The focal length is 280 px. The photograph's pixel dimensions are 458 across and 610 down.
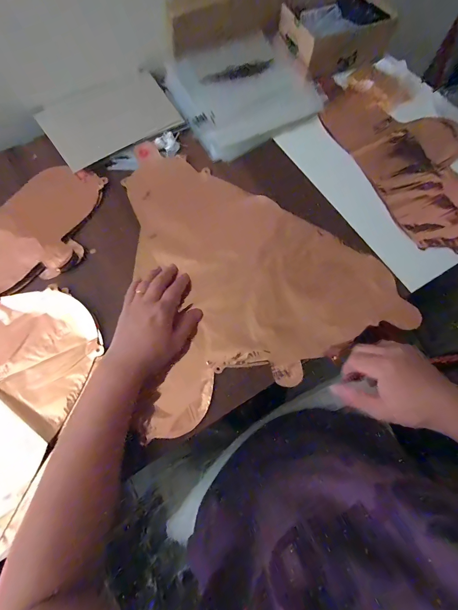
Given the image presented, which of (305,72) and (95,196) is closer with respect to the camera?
(95,196)

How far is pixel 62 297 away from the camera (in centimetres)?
38.4

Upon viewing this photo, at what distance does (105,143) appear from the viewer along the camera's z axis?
0.583 meters

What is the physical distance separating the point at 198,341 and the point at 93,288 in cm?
16.8

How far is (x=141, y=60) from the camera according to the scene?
55.2cm

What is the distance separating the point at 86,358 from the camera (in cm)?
36.0

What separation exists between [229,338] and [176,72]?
491 millimetres

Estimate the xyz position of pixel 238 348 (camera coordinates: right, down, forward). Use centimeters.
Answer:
(1.2, 5.7, 37.0)

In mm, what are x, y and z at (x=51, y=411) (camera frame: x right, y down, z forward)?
(-216, 129, 339)

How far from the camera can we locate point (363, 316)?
38.8 cm

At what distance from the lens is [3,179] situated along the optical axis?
47.7cm

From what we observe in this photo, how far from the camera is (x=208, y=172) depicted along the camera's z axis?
18.57 inches

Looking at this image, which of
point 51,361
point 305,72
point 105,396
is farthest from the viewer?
point 305,72

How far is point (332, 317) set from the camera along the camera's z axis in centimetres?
38.4

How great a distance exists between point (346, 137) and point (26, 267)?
2.084 feet

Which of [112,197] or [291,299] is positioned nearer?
[291,299]

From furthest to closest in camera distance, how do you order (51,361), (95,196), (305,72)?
1. (305,72)
2. (95,196)
3. (51,361)

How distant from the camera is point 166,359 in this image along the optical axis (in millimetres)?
347

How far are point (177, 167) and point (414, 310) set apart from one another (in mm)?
428

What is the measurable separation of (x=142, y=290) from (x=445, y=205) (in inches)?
21.35

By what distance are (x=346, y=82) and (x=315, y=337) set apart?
0.513 m

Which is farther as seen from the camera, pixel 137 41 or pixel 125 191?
pixel 137 41

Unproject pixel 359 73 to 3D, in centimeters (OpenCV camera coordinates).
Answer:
(24.4, -43.3, 52.3)
